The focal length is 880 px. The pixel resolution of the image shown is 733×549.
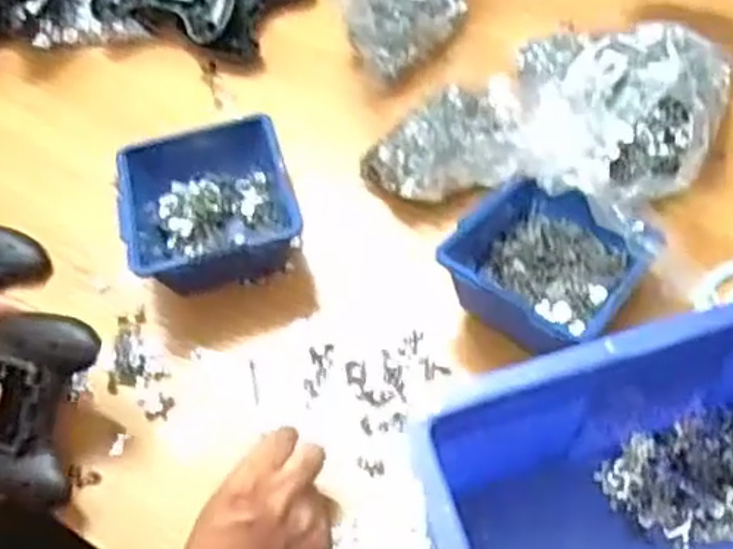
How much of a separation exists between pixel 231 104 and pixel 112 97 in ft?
0.352

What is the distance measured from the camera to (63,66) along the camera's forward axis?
2.767 ft

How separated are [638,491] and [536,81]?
33.4cm

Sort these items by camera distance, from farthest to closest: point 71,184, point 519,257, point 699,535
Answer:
point 71,184
point 519,257
point 699,535

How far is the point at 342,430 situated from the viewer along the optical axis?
0.610 m

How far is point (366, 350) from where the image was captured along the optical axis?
0.648m

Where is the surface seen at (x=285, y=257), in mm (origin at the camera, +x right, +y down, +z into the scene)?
(-60, -13, 680)

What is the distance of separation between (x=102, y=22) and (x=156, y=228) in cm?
25.3

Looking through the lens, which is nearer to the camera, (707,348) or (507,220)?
(707,348)

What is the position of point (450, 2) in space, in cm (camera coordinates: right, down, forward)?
(7.8, -25.2, 81.0)

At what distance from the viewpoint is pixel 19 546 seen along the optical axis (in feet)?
1.993

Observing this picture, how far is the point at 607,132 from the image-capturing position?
2.217ft

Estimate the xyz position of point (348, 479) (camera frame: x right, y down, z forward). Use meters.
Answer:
(-0.011, 0.138, 0.594)

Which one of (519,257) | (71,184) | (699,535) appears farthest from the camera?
(71,184)

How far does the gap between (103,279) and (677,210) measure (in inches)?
17.87

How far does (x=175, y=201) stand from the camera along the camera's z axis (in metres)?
0.708

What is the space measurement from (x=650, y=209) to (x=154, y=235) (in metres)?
0.381

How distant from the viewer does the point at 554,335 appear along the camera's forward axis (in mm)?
565

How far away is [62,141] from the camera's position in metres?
0.794

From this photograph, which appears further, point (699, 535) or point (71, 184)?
point (71, 184)

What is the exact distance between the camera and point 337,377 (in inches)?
24.91

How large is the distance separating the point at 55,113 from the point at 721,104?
22.63 inches
